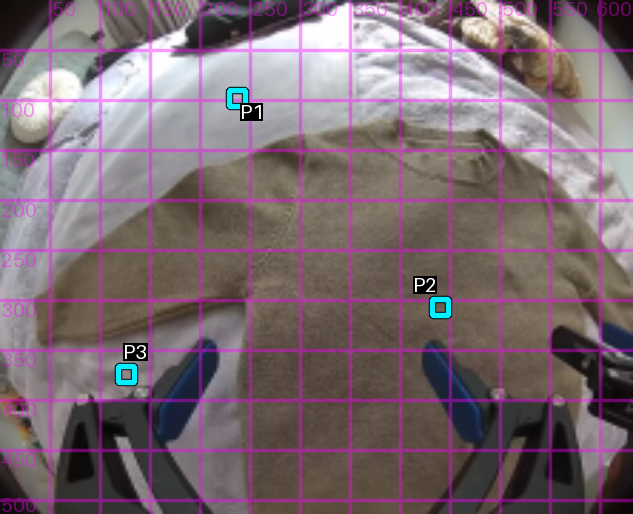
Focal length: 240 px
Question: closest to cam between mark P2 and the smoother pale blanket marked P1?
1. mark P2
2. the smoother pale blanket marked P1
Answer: 1

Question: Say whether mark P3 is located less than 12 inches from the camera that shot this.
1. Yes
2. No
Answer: 1

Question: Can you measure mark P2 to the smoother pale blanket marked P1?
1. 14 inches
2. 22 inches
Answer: 1

